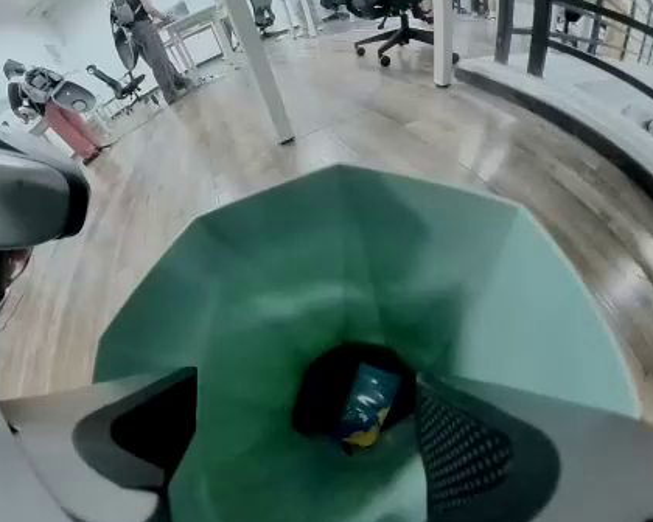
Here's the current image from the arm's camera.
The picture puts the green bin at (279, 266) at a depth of 7 inches.
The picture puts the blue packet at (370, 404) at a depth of 9 inches.
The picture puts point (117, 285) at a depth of 21 inches.
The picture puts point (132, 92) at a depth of 103 inches.
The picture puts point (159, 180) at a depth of 32 inches.
